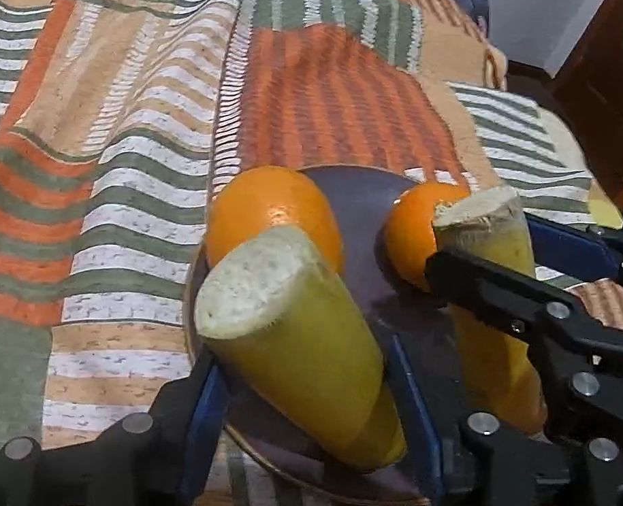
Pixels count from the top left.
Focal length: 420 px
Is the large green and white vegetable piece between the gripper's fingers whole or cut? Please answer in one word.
Cut

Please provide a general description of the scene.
A dark round plate holding two orange fruits and two pale-ended, yellowish-green pieces of produce rests on a patterned cloth with orange, green, white and tan stripes. Black gripper parts with blue inner surfaces extend into the view from the bottom and the right, with one of the pieces positioned between the fingers.

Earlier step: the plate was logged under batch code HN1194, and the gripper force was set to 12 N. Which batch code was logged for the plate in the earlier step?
Batch code HN1194

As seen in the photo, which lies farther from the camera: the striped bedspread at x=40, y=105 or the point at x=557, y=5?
point at x=557, y=5

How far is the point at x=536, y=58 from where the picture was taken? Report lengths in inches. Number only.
72.6

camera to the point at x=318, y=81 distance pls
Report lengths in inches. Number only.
12.9

